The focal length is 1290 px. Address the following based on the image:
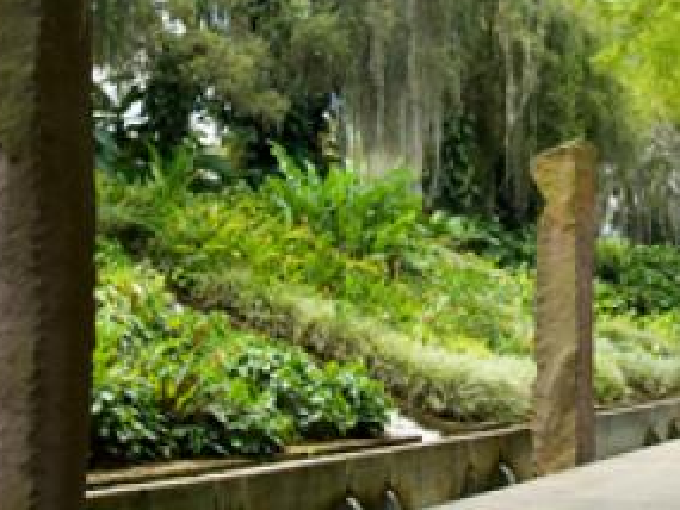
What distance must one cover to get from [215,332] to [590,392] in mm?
2445

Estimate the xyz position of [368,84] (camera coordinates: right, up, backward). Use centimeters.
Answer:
(31, 185, -1386)

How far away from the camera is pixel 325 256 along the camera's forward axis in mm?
10905

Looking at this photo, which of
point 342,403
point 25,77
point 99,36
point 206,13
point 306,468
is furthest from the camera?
point 206,13

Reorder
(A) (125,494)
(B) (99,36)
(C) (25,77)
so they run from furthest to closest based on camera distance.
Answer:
(B) (99,36), (A) (125,494), (C) (25,77)

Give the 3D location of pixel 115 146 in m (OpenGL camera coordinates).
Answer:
(-2.08, 1.02, -12.12)

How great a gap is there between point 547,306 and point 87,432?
10.9ft

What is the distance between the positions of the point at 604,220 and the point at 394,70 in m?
8.80

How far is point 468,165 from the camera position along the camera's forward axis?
54.5ft

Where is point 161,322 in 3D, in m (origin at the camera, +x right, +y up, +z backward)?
(-1.01, -0.37, -7.48)

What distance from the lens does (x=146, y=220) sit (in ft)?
32.0

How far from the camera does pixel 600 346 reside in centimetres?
1203

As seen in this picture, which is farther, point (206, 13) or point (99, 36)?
point (206, 13)

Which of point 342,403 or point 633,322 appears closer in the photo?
point 342,403

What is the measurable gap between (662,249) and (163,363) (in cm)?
1447

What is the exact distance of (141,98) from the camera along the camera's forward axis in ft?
43.2

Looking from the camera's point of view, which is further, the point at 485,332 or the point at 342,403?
the point at 485,332

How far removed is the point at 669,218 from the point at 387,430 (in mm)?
15694

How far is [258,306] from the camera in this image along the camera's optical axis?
9.08 metres

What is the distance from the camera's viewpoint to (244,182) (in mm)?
13060

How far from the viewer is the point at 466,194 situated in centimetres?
1677

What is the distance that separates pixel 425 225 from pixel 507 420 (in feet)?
19.2

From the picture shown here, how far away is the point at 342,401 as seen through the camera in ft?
24.0
